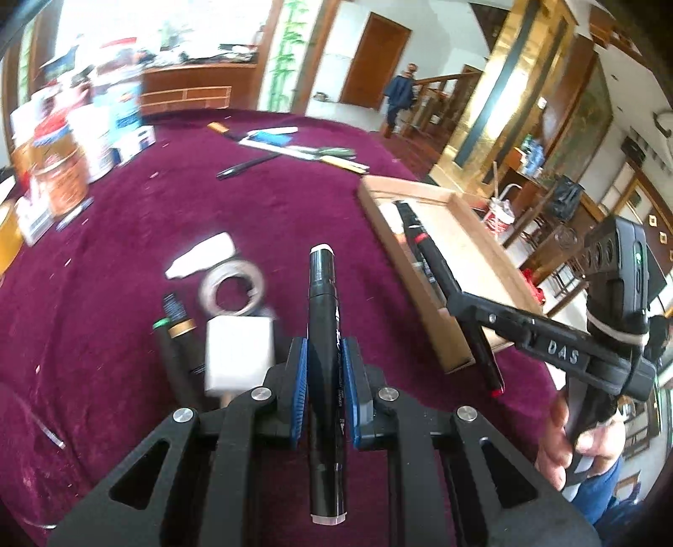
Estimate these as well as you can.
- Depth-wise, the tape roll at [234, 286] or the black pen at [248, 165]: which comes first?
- the tape roll
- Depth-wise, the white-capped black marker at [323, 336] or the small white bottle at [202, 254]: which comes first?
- the white-capped black marker
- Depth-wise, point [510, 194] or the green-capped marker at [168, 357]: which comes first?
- the green-capped marker at [168, 357]
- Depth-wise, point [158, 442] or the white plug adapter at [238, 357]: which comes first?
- point [158, 442]
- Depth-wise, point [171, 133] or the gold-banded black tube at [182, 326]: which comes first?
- the gold-banded black tube at [182, 326]
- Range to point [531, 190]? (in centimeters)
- 196.4 centimeters
